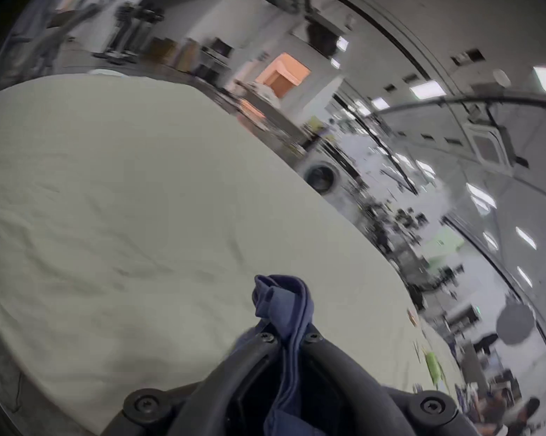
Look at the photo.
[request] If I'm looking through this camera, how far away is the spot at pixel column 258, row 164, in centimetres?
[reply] 77.9 centimetres
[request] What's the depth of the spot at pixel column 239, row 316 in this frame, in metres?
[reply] 0.265 metres
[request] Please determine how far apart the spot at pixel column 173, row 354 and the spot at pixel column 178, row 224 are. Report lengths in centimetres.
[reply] 20.0 centimetres
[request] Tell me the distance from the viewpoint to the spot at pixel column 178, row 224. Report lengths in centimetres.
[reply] 30.7 centimetres
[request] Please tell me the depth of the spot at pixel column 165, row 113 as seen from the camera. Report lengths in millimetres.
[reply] 537 millimetres
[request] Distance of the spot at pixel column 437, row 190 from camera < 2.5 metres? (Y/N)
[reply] N
